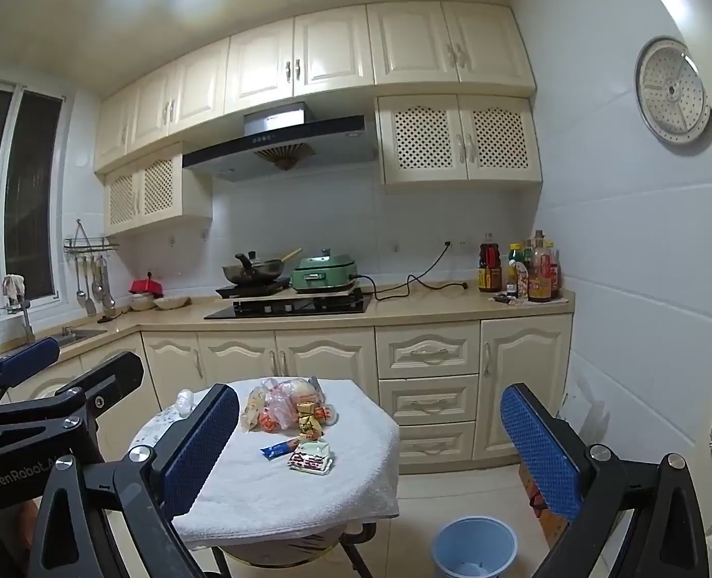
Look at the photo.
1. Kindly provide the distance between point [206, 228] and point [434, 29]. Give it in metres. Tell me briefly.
~1.77 m
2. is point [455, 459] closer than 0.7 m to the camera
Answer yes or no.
No.
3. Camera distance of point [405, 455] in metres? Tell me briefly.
I'd say 1.27 m.
